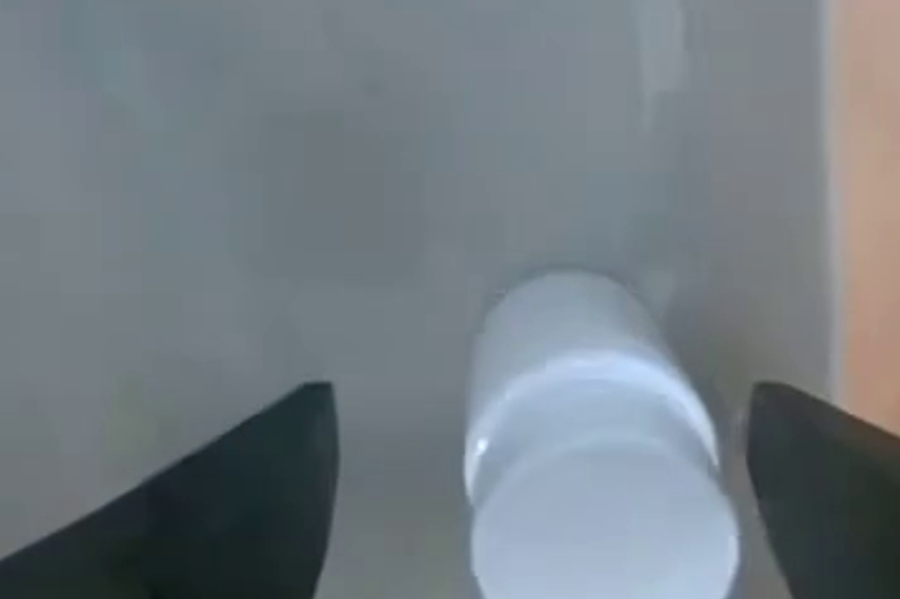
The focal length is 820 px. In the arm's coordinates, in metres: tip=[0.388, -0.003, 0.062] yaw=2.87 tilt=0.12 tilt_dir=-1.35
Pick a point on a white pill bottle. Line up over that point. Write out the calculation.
White pill bottle: pixel (597, 476)
Where the gripper would land: (543, 408)
Error right in the picture ≈ 0.008 m
Error up in the picture ≈ -0.006 m
Picture right, in the arm's axes = (cos(yaw), sin(yaw)) = (cos(2.87), sin(2.87)) = (-0.963, 0.268)
Picture up, in the arm's axes = (-sin(yaw), cos(yaw)) = (-0.268, -0.963)
Move = error right · picture right + error up · picture up = 0.008 · (-0.963, 0.268) + (-0.006) · (-0.268, -0.963) = (-0.006, 0.008) m
New position = tip + move = (0.388, -0.003) + (-0.006, 0.008) = (0.382, 0.005) m
Distance to move = √((-0.006)² + 0.008²) = 0.010 m
Lined up to begin with (within 0.02 m)? 0.010 < 0.02, so yes
